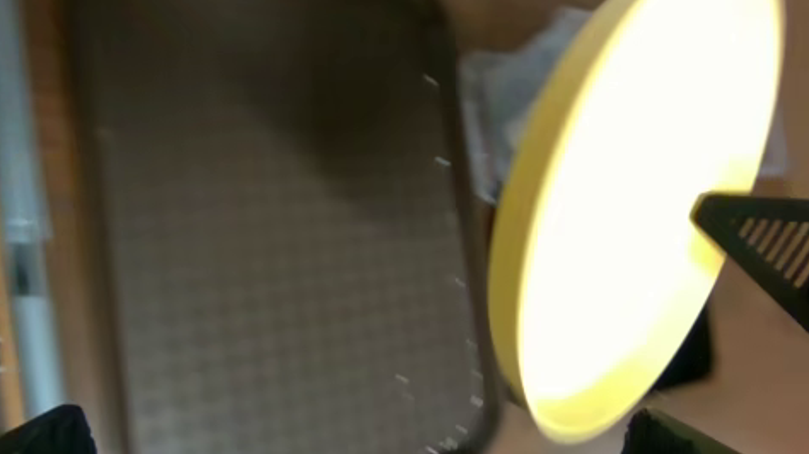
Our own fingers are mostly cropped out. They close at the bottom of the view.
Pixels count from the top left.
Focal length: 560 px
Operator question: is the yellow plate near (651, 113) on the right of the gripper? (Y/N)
Y
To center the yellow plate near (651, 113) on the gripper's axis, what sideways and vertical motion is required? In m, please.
The in-plane displacement from the gripper axis to the yellow plate near (651, 113) amounts to 0.121 m to the right and 0.021 m up.
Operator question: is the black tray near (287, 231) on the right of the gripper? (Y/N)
N
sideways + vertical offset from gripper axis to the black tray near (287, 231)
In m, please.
The alignment correction needed for the black tray near (287, 231) in the tool frame is 0.044 m to the left and 0.093 m down.
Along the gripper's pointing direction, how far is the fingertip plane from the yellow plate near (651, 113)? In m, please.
The axial distance from the jaws to the yellow plate near (651, 113) is 0.152 m.
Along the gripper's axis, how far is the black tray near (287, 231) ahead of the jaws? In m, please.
The axial distance from the jaws to the black tray near (287, 231) is 0.285 m.
